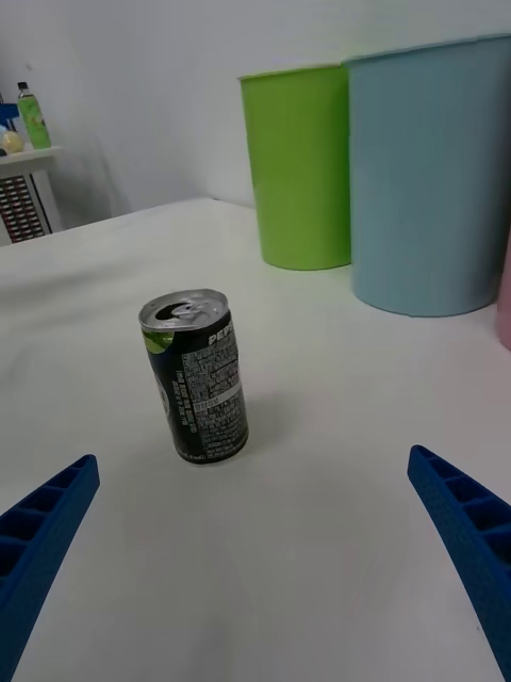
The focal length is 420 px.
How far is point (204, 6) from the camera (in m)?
0.73
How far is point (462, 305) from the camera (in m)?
0.39
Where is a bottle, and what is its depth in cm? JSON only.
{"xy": [33, 114], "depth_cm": 140.2}
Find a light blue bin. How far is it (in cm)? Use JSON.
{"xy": [432, 177], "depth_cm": 33.6}
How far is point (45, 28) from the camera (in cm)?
144.1
